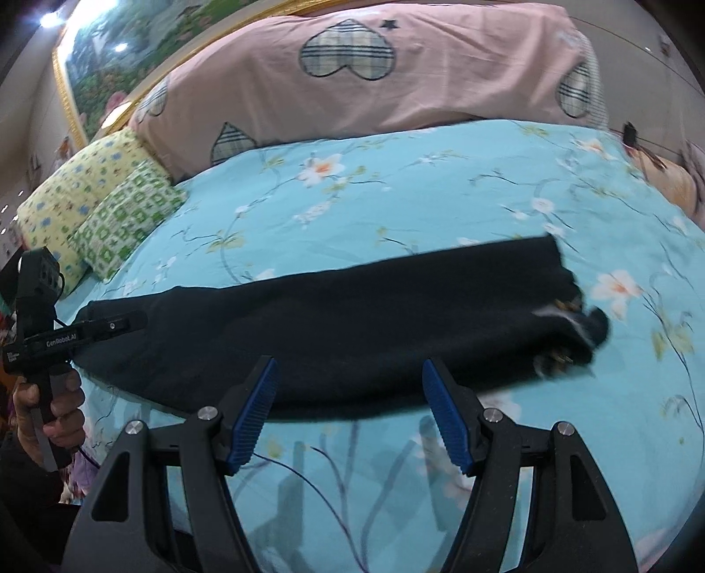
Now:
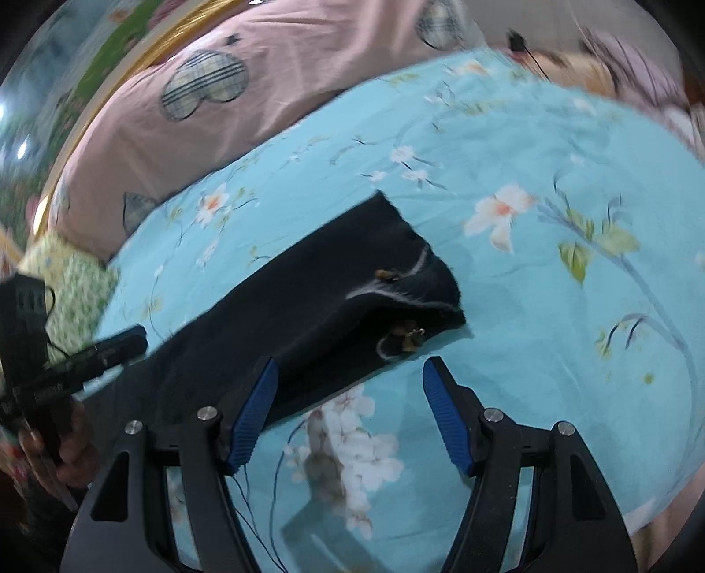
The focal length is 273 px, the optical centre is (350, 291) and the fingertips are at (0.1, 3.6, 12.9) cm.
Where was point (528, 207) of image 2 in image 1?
[637, 294]
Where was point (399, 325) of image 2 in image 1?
[556, 350]
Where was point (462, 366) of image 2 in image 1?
[583, 397]
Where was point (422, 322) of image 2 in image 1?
[573, 354]
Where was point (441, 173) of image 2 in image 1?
[573, 237]
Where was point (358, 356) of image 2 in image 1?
[515, 365]
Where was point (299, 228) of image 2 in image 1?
[436, 230]
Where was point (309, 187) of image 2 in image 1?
[450, 195]
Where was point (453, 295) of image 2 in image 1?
[601, 341]
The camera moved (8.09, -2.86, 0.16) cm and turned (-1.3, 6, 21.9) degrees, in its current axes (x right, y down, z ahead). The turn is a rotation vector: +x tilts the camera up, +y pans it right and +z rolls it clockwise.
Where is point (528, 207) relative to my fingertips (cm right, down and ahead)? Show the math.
In image 1: (637, 294)
Lens distortion: too large to triangulate
Estimated depth ≈ 14.4 cm
Right of the camera ≈ 11.6 cm
Down from the camera ≈ -5.5 cm
From the fingertips = (right, down, depth) - fingertips = (11.6, -5.5, 14.4) - (0.1, 3.6, 12.9) = (11.5, -9.1, 1.5) cm
Is that point where the fingertips would close? no
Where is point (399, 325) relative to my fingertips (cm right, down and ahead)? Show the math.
In image 1: (556, 350)
Lens distortion: too large to triangulate
Estimated depth ≈ 12.9 cm
Right of the camera = (x - centre x) * depth / focal length = (399 - 350) * 12.9 / 273 = 2.3 cm
Down from the camera = (y - centre y) * depth / focal length = (325 - 291) * 12.9 / 273 = 1.6 cm
From the fingertips = (right, down, depth) - fingertips = (2.3, 1.6, 12.9) - (0.1, 3.6, 12.9) = (2.2, -2.0, 0.0) cm
Is that point where the fingertips would close? no
